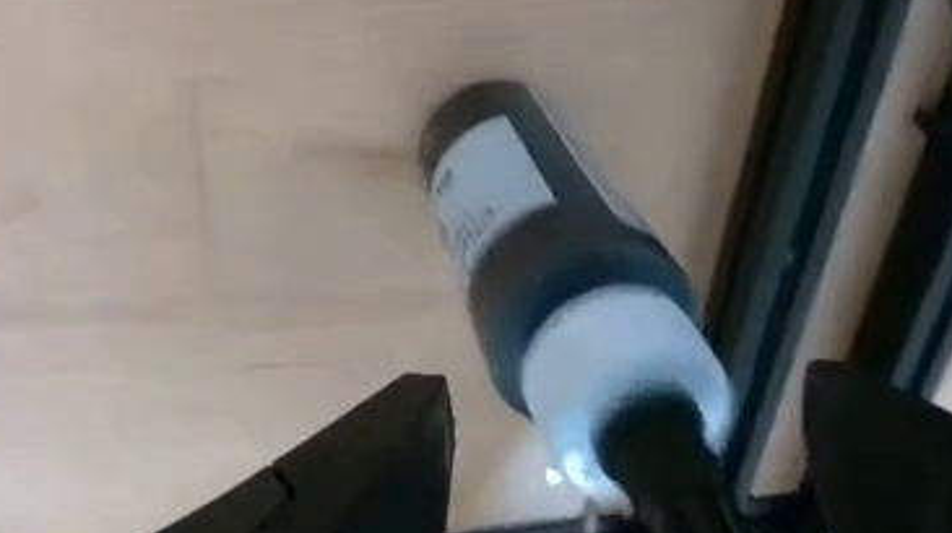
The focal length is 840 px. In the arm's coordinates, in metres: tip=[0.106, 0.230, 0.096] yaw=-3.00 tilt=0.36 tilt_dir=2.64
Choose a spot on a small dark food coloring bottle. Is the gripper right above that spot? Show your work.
Small dark food coloring bottle: pixel (578, 287)
Spot straight below the gripper: (528, 205)
Error right in the image ≈ 0.004 m
Error up in the image ≈ -0.008 m
Image right, in the arm's axes = (cos(yaw), sin(yaw)) = (cos(-3.00), sin(-3.00)) = (-0.990, -0.141)
Image up, in the arm's axes = (-sin(yaw), cos(yaw)) = (0.141, -0.990)
Move = error right × image right + error up × image up = 0.004 × (-0.990, -0.141) + (-0.008) × (0.141, -0.990) = (-0.005, 0.007) m
Goal = tip + move = (0.106, 0.230) + (-0.005, 0.007) = (0.101, 0.237) m
Length of the move = √((-0.005)² + 0.007²) = 0.009 m
Lined up (within 0.02 m)? 0.009 < 0.02, so yes
